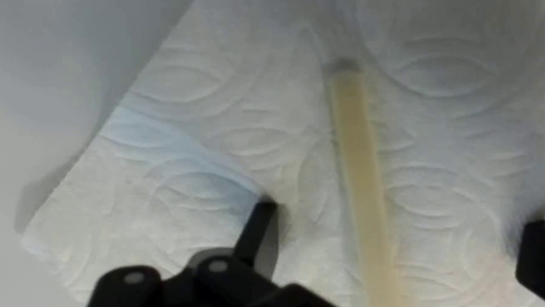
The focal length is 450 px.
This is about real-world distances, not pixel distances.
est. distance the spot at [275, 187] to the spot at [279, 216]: 12 millimeters
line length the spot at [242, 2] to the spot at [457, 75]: 62 millimeters
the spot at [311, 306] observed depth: 89 millimeters
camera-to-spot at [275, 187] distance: 151 millimeters
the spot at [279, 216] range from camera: 156 millimeters
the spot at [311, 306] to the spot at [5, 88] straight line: 124 millimeters
